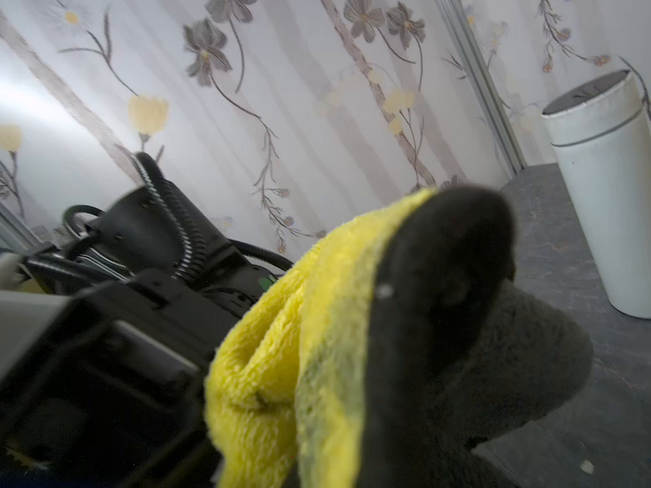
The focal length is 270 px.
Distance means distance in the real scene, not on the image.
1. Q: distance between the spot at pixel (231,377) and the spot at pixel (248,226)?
roughly 61.6cm
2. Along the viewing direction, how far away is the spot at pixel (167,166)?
roughly 62.4cm
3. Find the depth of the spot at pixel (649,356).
roughly 23.1cm
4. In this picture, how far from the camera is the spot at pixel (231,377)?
roughly 7.8cm
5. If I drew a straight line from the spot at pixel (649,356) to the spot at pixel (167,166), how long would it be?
roughly 79.3cm
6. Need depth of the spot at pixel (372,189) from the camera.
roughly 68.7cm
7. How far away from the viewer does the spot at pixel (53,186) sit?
roughly 60.3cm
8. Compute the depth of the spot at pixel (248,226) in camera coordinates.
roughly 67.0cm
